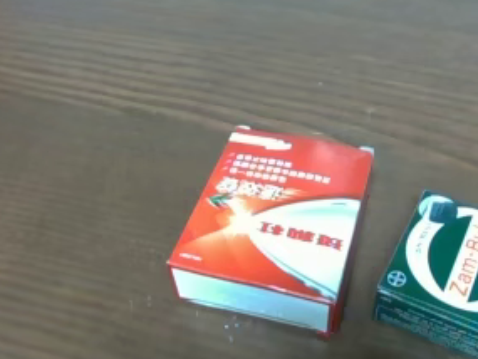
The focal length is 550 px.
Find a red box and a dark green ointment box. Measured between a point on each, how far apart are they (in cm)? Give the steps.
Red box: at (259, 260), depth ~ 22.3 cm
Dark green ointment box: at (463, 274), depth ~ 22.7 cm
Difference across the image ~ 8.5 cm
Depth difference = 22.7 - 22.3 = 0.4 cm
Distance = sqrt(difference across the image**2 + depth difference**2) = sqrt(8.5**2 + 0.4**2) = 8.5 cm
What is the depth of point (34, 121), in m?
0.311
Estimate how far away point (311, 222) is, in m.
0.236
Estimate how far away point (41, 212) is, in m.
0.271
